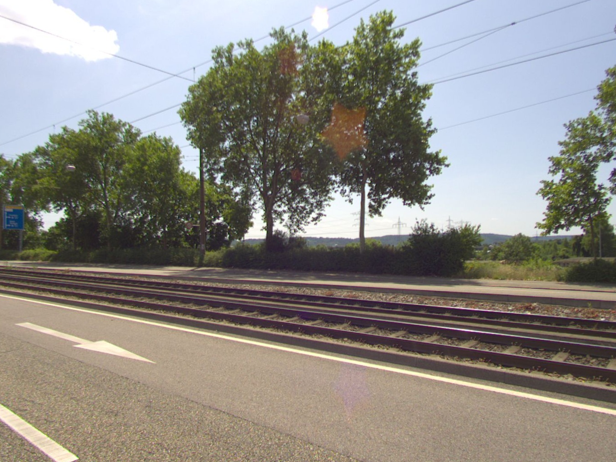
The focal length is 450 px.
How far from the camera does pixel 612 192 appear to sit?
2304 cm

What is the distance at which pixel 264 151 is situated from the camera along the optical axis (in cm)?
3737

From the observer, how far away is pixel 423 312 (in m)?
11.4

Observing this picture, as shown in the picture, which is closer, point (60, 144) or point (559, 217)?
point (559, 217)

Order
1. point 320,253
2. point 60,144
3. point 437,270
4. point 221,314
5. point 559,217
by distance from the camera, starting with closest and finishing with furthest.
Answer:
point 221,314 → point 559,217 → point 437,270 → point 320,253 → point 60,144

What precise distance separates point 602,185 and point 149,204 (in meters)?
37.6

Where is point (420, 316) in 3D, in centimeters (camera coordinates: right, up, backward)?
(252, -186, -1020)

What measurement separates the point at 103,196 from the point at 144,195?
706cm

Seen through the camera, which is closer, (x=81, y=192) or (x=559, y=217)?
(x=559, y=217)

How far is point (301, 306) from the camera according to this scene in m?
11.5

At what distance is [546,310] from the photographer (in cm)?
1084

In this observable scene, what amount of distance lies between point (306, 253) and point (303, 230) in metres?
5.25

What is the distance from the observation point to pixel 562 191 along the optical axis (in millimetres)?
21678

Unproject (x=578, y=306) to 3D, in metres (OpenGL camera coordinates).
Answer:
(6.36, -1.74, -10.82)

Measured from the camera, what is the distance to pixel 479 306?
1171 cm

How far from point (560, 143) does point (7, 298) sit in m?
25.6

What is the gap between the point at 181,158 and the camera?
4398 cm

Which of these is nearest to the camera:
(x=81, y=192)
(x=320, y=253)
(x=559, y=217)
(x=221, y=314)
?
(x=221, y=314)

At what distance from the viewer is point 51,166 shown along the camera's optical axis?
55374 millimetres

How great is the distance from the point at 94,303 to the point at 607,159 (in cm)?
2356

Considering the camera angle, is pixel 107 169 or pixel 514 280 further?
pixel 107 169

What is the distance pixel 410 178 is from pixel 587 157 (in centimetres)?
907

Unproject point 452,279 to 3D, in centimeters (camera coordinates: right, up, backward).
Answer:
(791, -260, -2508)
